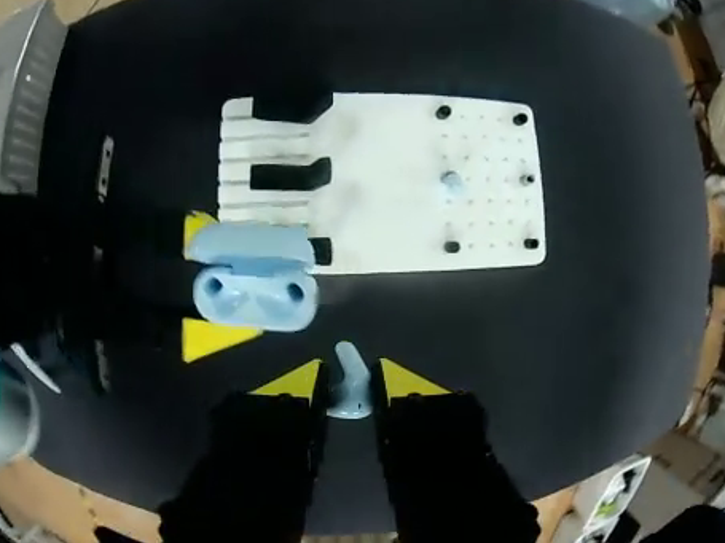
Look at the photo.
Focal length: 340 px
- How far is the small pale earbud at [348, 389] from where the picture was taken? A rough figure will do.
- Its depth is about 10 centimeters.
